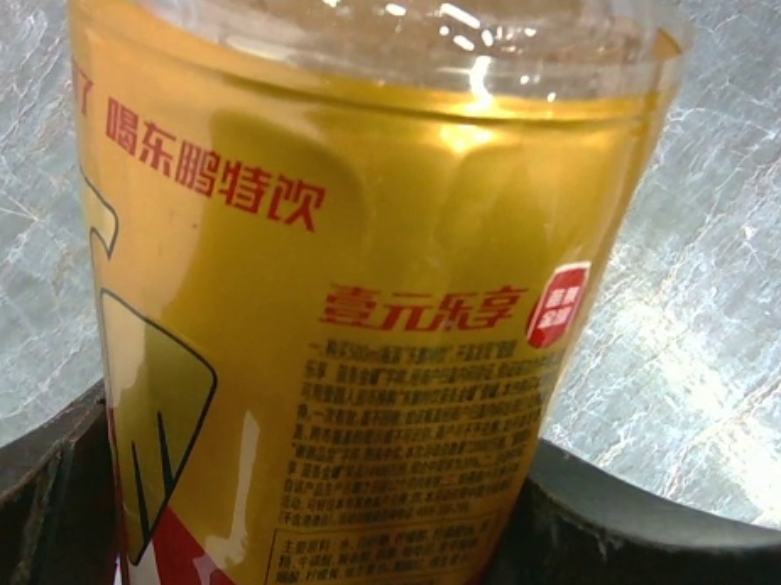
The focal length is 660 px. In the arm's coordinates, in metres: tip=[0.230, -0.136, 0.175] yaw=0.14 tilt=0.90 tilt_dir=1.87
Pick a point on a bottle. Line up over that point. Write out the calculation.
Bottle: at (372, 114)
Going straight down, the gripper lands at: (285, 390)
Offset right in the image ≈ 0.027 m
Offset up in the image ≈ 0.033 m
Image right, in the arm's axes = (cos(yaw), sin(yaw)) = (cos(0.14), sin(0.14)) = (0.990, 0.140)
Image up, in the arm's axes = (-sin(yaw), cos(yaw)) = (-0.140, 0.990)
Move = offset right · image right + offset up · image up = 0.027 · (0.990, 0.140) + 0.033 · (-0.140, 0.990) = (0.022, 0.036) m
Goal = tip + move = (0.230, -0.136) + (0.022, 0.036) = (0.252, -0.100) m
Length of the move = √(0.022² + 0.036²) = 0.042 m
Lined up to begin with (within 0.02 m)? 0.042 ≥ 0.02, so no
